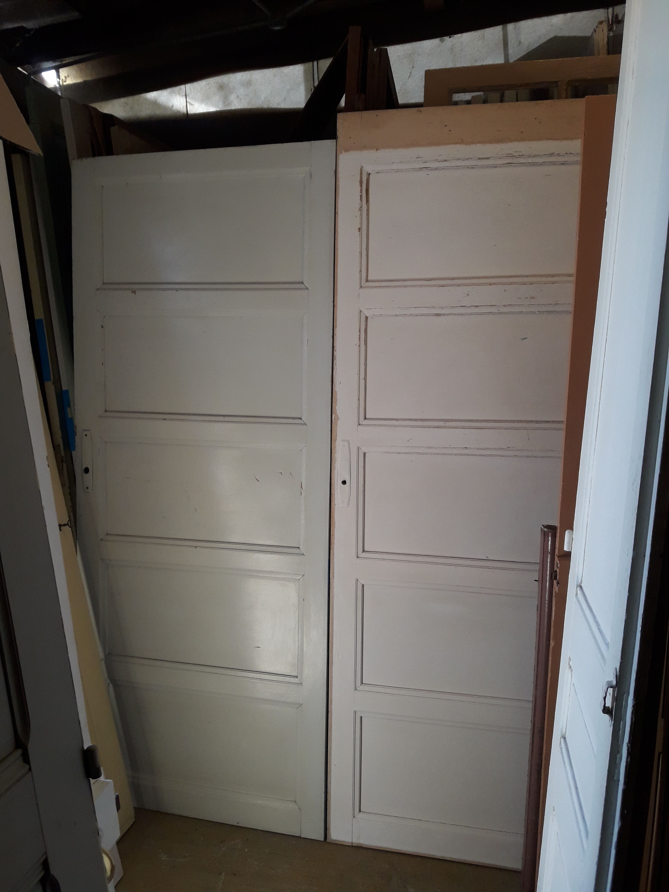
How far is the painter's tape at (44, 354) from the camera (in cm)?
230.0
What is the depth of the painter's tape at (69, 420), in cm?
240.0
